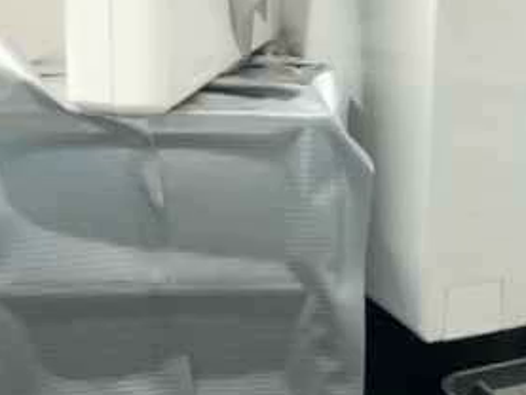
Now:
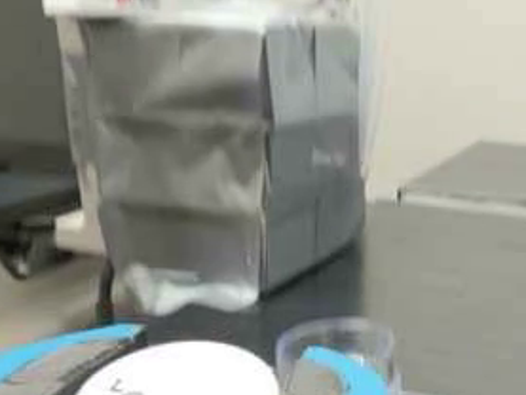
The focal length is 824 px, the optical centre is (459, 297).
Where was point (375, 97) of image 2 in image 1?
out of view
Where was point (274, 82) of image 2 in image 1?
out of view
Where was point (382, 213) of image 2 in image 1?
out of view
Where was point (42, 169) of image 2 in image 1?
out of view
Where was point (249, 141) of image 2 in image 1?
out of view
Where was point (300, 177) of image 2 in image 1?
out of view
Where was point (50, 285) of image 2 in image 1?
out of view
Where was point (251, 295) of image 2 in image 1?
out of view
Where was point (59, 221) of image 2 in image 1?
out of view
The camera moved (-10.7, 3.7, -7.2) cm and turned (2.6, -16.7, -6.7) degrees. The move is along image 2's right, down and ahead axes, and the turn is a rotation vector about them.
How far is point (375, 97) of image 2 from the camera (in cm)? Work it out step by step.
Match in image 1: out of view, so can't triangulate
Depth by eye ≈ 31.7 cm
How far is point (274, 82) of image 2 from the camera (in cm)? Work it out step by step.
Match in image 1: out of view, so can't triangulate
Depth by eye ≈ 32.9 cm
